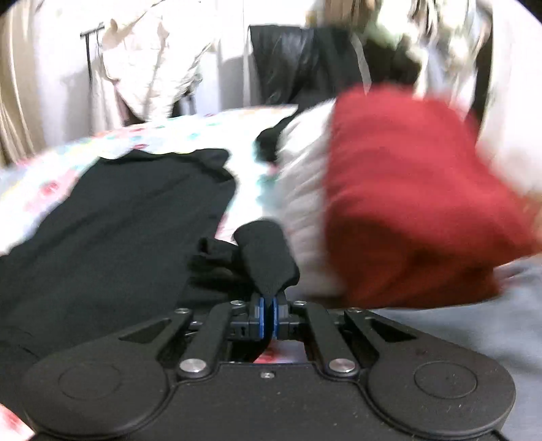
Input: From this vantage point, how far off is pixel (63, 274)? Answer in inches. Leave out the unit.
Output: 8.3
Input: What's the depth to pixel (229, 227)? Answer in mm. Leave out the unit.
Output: 271
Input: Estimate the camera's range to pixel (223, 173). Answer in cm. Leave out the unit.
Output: 34.9
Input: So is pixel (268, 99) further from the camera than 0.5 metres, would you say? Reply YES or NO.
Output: YES
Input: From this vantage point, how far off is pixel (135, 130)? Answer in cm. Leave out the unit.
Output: 61.9
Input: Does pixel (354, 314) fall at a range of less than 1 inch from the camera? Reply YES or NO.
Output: NO
